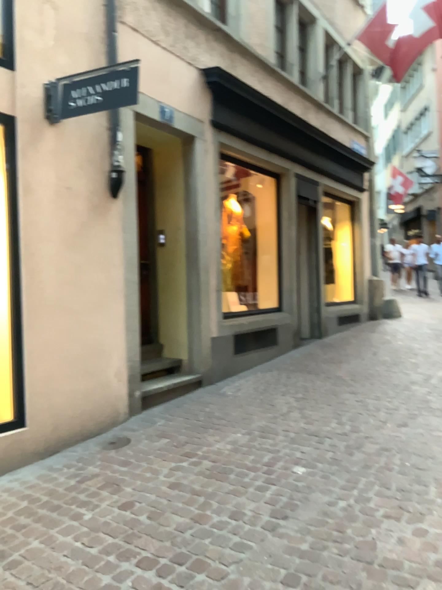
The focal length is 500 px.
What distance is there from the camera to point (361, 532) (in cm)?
238

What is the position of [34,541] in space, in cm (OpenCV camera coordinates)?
(-92, 126, 246)

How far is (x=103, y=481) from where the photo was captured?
10.2 ft

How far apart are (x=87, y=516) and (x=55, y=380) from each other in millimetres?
1254

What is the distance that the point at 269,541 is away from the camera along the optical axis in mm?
2369

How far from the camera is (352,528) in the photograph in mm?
2434

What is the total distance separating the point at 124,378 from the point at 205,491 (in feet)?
5.33

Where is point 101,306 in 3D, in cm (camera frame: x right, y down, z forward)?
(-98, 15, 410)

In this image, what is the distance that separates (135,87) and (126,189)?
864mm

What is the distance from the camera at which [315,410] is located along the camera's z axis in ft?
14.3

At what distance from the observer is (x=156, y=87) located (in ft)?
14.4

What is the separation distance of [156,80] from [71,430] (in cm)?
305

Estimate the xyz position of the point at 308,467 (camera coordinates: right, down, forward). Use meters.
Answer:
(0.57, 1.15, 3.19)

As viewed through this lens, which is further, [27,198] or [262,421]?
[262,421]

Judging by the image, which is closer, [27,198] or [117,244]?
[27,198]

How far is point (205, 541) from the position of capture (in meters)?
2.39

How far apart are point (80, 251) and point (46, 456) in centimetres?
155

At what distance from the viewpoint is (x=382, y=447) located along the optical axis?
11.4 ft

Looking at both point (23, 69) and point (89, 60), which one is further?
point (89, 60)

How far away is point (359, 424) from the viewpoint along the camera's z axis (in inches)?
156

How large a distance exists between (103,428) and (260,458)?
4.63 ft
